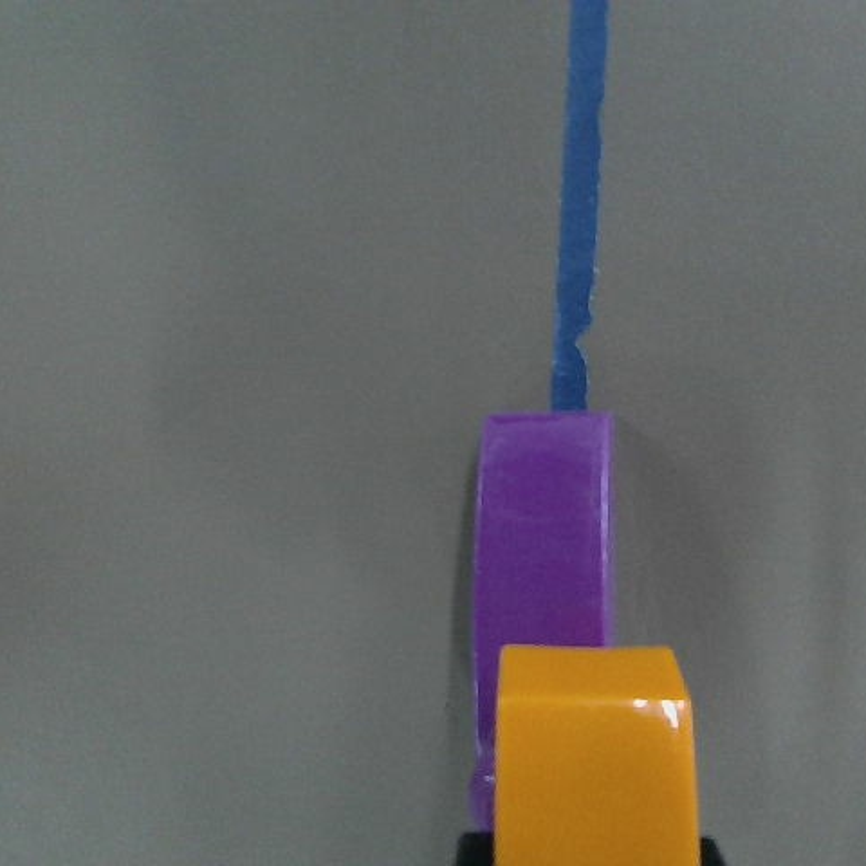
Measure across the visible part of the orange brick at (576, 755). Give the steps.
Physical size ≈ 3.1 cm
Endpoints: (495, 755), (695, 755)
Size in pixels = 695 − 495 = 200 px
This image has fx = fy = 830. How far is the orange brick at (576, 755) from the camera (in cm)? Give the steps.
Distance from the camera = focal length × physical size / size in pixels = 830 × 3.1 / 200 = 12.9 cm
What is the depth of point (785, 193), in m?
0.208
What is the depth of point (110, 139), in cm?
23.6
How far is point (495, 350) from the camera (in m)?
0.222
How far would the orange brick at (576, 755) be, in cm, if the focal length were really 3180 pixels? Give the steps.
Distance from the camera = focal length × physical size / size in pixels = 3180 × 3.1 / 200 = 49.3 cm
